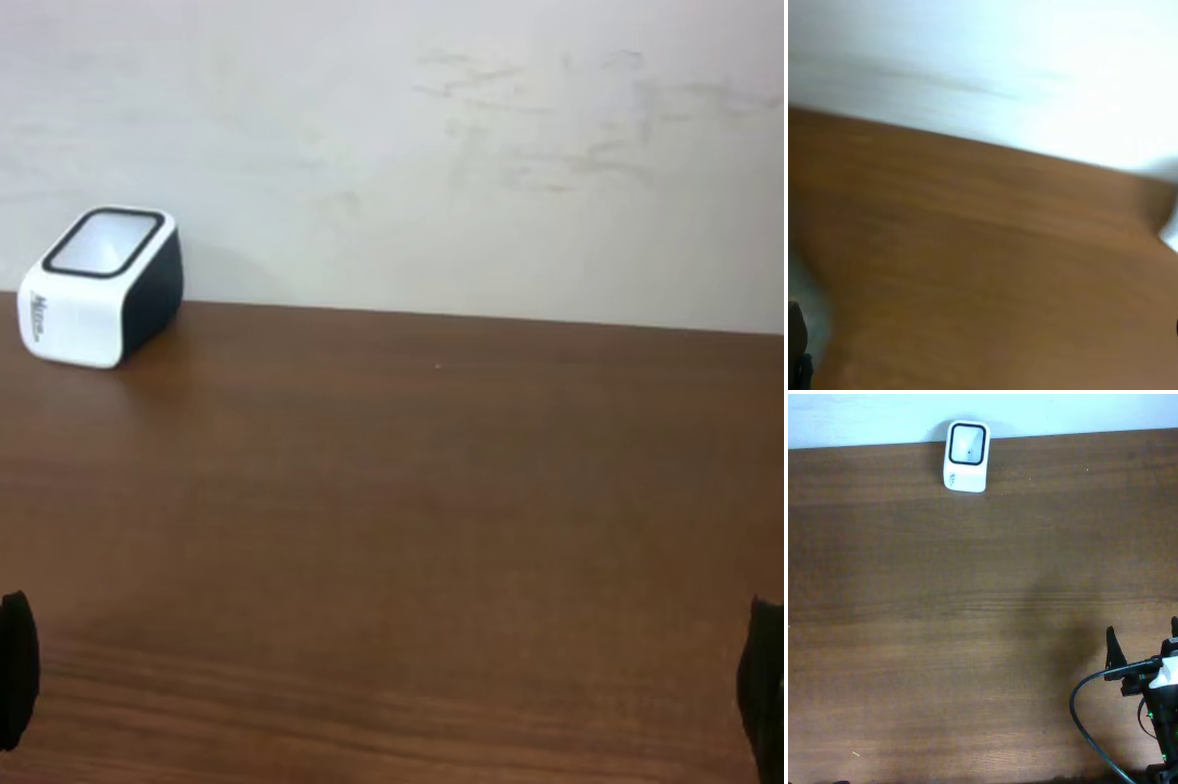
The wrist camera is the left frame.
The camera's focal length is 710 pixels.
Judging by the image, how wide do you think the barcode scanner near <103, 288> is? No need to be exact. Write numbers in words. One hundred twenty-five millimetres.
